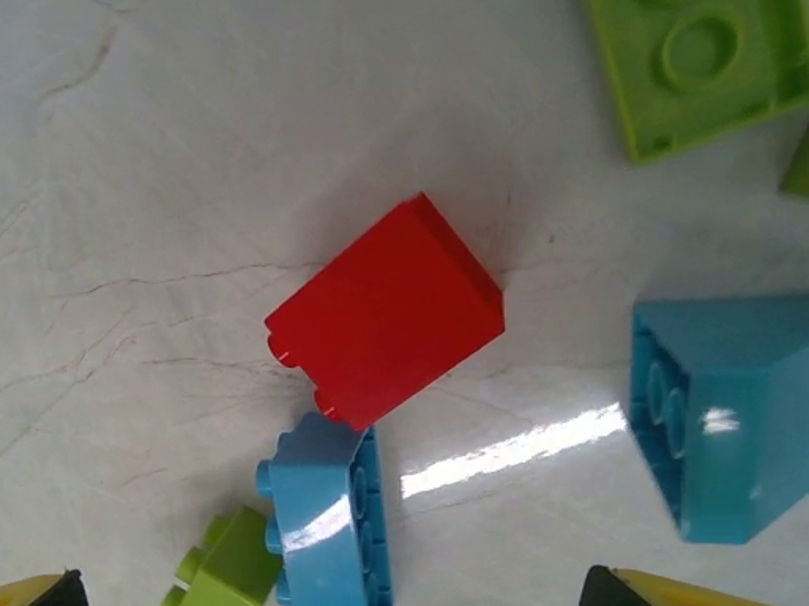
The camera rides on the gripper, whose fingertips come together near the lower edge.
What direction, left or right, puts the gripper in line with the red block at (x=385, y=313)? Pretty sure it's right.
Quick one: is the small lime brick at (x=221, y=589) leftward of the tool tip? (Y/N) Y.
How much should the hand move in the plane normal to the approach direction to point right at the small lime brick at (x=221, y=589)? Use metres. The gripper should go 0.027 metres to the left and 0.047 metres down.
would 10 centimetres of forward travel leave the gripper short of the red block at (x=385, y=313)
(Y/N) N.
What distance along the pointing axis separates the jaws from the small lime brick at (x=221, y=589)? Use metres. Roughly 0.048 metres.
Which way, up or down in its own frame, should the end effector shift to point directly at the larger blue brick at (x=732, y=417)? The gripper should go up.
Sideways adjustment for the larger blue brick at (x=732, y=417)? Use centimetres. 6.4 centimetres to the right, more or less.
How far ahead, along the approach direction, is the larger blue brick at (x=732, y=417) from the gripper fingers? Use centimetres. 1.7 centimetres forward.
